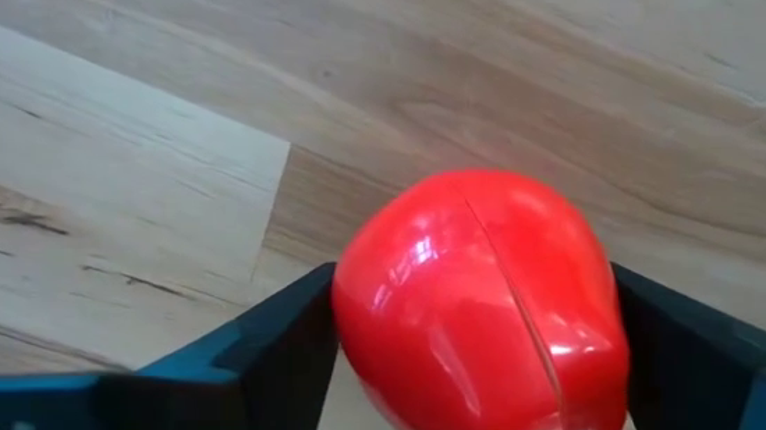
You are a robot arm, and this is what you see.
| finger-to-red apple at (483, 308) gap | 34 millimetres |
